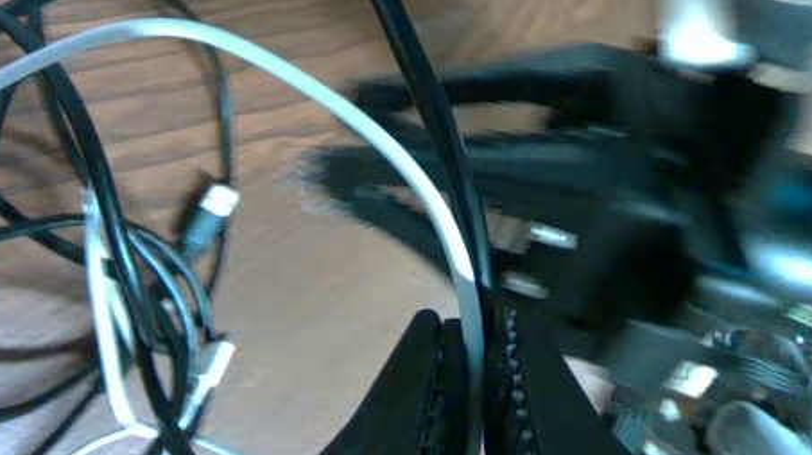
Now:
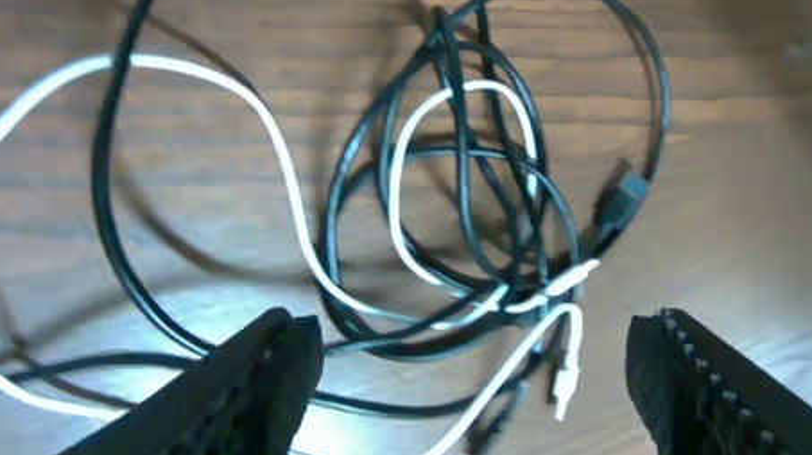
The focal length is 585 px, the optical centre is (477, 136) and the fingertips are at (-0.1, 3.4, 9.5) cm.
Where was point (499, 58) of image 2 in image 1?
[68, 103]
